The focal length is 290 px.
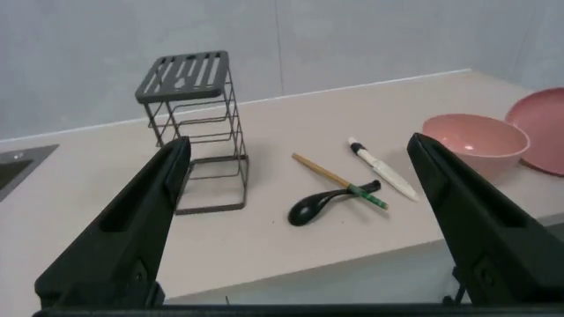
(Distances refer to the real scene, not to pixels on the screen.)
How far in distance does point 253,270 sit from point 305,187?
17.9cm

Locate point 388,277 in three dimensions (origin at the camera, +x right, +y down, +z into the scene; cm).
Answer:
(15.5, 16.7, 41.5)

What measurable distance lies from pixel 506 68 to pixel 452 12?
0.33m

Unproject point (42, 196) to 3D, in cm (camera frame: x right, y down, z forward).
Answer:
(-45.5, 6.6, 54.8)

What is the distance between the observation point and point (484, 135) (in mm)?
513

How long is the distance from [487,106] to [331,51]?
0.42 meters

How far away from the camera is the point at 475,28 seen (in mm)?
852

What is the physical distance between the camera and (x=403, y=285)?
0.43 metres

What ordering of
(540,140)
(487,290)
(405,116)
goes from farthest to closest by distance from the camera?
1. (405,116)
2. (540,140)
3. (487,290)

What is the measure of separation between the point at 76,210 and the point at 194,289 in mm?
303

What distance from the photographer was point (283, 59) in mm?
804

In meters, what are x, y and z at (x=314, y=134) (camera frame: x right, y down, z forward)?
(0.076, -0.064, 0.658)

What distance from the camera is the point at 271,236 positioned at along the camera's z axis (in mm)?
405

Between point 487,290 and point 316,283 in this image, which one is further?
point 316,283

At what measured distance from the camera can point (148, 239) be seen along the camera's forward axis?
0.09 meters

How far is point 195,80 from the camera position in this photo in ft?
1.26

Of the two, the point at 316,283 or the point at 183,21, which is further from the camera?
the point at 183,21

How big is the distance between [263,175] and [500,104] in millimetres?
630

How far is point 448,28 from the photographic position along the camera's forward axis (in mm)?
836

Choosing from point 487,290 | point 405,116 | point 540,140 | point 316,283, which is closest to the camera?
point 487,290

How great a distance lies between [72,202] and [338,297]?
1.607 ft

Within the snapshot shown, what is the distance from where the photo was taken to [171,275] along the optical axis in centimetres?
36.6
